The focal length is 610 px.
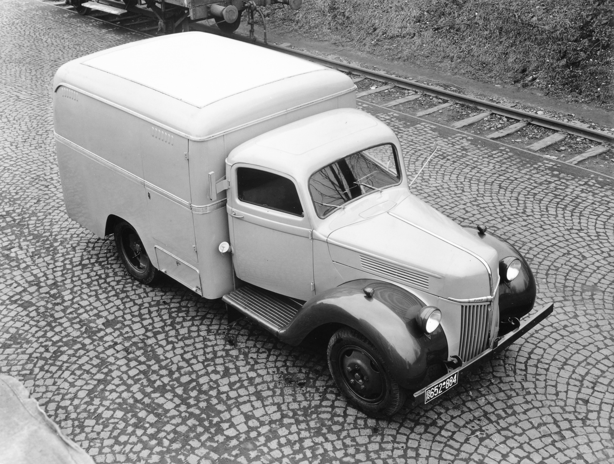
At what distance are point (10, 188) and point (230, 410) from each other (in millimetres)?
5443

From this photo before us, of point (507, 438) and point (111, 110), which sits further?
point (111, 110)

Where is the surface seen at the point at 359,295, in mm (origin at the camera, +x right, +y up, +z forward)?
(408, -491, 4688)

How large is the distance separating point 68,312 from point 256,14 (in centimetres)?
1252

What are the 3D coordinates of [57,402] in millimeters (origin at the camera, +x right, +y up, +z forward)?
(-2120, -1451, 5152)

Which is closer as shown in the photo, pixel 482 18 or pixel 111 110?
pixel 111 110

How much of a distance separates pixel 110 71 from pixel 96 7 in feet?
38.3

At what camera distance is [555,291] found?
6426 millimetres

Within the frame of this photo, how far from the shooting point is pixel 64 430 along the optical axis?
16.0ft

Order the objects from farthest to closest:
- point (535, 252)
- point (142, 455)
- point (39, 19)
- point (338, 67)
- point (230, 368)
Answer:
point (39, 19)
point (338, 67)
point (535, 252)
point (230, 368)
point (142, 455)

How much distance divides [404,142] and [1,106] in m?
7.36

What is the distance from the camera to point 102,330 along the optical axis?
6012mm

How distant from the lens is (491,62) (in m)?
12.6

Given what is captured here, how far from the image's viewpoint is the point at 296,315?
514cm

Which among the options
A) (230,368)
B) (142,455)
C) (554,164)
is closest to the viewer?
(142,455)

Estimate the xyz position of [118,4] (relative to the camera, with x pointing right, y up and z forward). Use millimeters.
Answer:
(-5352, 6450, 17156)

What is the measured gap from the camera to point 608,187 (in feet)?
27.6

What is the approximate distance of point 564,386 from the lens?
17.2 feet

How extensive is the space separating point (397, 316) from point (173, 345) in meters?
2.39

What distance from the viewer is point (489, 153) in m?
9.38

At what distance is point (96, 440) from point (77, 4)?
1517 centimetres

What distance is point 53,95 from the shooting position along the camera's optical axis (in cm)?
656

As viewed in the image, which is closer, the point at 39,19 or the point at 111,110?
the point at 111,110
